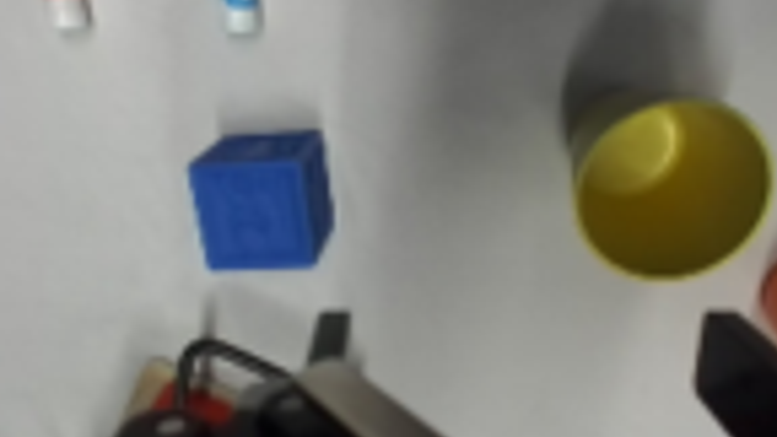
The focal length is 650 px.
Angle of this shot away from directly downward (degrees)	20
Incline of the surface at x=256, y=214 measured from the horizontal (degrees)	1
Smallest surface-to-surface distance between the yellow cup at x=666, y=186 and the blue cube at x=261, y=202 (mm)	118
